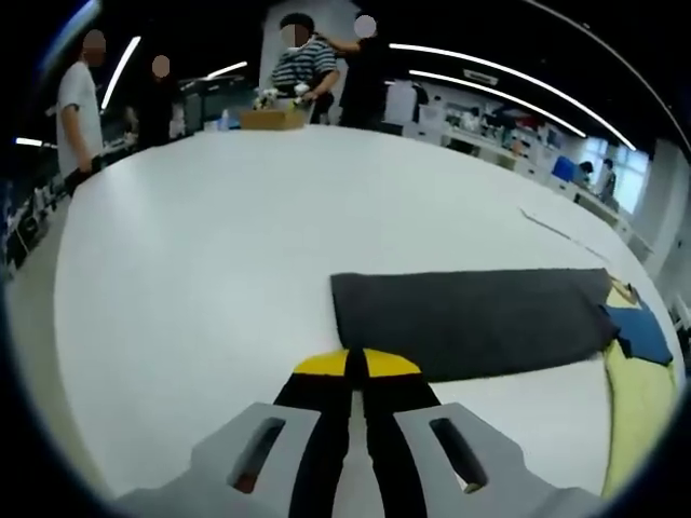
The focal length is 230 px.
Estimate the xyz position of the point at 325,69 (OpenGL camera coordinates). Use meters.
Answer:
(-0.175, 1.091, -1.028)

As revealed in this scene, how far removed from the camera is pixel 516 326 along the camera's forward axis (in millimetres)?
143

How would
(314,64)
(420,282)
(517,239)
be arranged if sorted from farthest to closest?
1. (314,64)
2. (517,239)
3. (420,282)

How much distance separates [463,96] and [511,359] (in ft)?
21.12

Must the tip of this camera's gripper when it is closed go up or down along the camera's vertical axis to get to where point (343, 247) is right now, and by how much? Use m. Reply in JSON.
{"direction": "up", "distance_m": 0.056}

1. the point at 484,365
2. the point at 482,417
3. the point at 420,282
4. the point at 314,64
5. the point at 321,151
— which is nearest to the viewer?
the point at 482,417

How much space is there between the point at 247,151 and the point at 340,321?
1.839 ft

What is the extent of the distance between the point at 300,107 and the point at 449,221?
111.2 cm

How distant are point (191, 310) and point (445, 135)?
2390 millimetres

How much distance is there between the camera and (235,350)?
0.383ft

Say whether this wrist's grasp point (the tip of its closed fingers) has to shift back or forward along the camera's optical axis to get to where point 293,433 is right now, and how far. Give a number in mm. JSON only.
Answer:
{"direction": "back", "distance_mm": 76}

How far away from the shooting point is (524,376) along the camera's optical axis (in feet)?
0.36

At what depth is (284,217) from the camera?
247mm

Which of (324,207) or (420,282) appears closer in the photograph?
(420,282)

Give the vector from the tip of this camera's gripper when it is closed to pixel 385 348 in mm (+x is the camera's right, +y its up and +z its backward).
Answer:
(21, -6, -3)

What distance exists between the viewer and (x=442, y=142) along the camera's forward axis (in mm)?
2006

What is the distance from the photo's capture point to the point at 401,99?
6.149 feet

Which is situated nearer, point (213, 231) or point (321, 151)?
point (213, 231)

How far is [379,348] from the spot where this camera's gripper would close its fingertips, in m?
0.02

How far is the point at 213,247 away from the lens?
0.628ft

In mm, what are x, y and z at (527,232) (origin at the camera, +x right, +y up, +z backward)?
(281, 34, -295)

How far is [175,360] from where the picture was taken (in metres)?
0.10

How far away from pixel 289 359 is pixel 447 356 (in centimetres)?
9.6

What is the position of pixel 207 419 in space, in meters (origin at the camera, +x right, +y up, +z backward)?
(-0.078, -0.088, -0.078)

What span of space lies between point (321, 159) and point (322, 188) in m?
0.18

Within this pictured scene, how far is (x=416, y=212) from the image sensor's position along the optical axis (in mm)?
291
